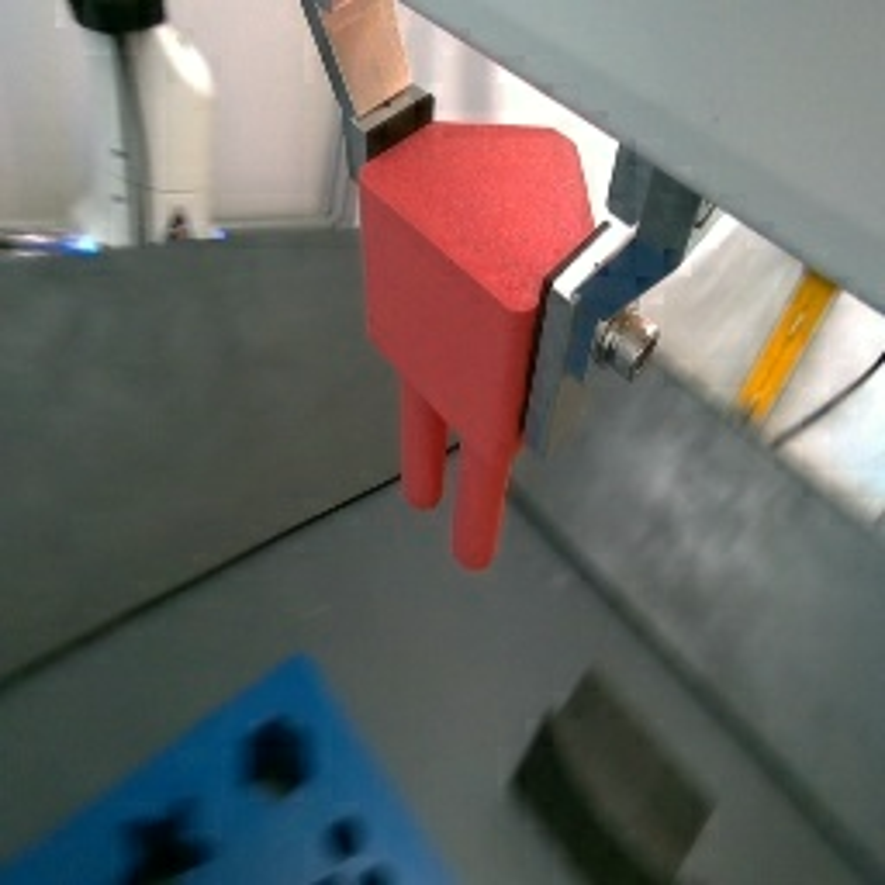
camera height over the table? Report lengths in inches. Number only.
14.6
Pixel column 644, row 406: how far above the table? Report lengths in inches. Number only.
4.6
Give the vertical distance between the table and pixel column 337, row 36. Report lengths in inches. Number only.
13.8
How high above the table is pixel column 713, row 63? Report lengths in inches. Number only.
14.6
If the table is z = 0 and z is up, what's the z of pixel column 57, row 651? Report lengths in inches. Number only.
0.0
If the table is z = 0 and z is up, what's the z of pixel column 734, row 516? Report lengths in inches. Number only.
3.9
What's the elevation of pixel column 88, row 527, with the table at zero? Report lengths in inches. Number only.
1.9
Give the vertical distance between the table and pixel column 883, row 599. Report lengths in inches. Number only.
4.7
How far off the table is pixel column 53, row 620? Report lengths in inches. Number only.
0.7
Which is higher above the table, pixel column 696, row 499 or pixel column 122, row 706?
pixel column 696, row 499
